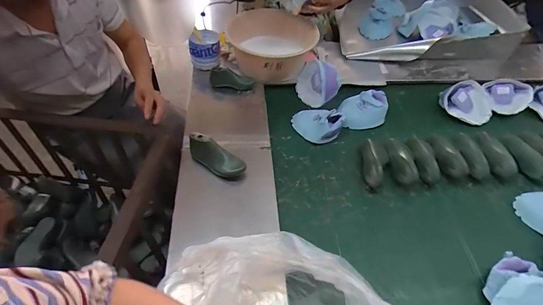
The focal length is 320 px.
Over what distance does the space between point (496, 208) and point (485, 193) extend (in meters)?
0.046

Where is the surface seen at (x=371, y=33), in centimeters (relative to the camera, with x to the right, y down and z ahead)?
(40.6, -48.0, 130.4)

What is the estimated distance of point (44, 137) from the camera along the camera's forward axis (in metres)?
0.988

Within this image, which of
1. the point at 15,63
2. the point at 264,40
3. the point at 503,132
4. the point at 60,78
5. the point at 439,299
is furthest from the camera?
the point at 264,40

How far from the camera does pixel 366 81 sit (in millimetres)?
1149

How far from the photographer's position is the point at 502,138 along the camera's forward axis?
0.948 metres

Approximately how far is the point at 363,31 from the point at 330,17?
0.170 meters

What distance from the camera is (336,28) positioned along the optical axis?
1370 millimetres

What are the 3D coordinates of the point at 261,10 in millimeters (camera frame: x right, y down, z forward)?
(-36, -527, 1203)

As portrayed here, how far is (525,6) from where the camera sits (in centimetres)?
130.1

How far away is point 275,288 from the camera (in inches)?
25.05

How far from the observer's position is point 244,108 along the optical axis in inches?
40.51

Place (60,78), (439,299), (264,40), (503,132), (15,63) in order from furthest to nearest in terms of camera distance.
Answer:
1. (264,40)
2. (503,132)
3. (60,78)
4. (15,63)
5. (439,299)

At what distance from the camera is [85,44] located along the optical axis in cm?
87.8

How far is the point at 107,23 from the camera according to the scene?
0.893 meters

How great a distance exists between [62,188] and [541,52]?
6.260 feet

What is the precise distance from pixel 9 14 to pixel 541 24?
5.874 ft

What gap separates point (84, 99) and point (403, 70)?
1065 mm

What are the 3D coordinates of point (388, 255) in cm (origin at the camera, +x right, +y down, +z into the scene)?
(27.1, 23.9, 73.0)

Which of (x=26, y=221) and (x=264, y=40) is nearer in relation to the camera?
(x=26, y=221)

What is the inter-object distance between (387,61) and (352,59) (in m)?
0.125

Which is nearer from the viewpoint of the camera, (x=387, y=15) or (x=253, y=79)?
(x=253, y=79)

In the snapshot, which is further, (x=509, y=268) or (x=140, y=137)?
(x=140, y=137)
